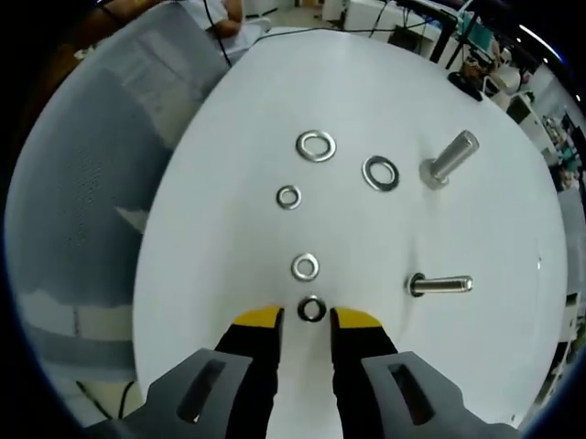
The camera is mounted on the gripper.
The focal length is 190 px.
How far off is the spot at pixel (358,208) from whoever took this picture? Approximately 6 in.
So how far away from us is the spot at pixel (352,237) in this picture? Approximately 5 in.
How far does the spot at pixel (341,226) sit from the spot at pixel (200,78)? Approximately 11 in.
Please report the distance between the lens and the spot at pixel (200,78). Approximately 8 in.
